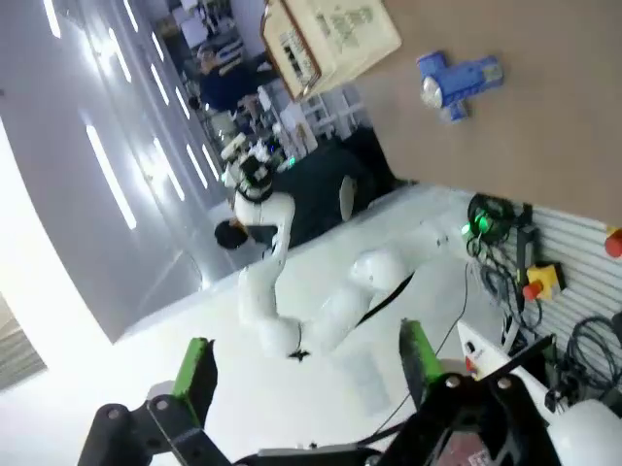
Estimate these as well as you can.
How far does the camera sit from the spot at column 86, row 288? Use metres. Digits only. 1.87
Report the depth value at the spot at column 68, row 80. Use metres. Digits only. 2.79
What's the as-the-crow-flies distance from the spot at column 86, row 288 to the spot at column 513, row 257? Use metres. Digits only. 2.24
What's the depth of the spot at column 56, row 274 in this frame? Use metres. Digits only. 1.72
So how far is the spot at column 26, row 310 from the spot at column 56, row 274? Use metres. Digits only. 0.39
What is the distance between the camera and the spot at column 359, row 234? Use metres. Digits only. 1.72
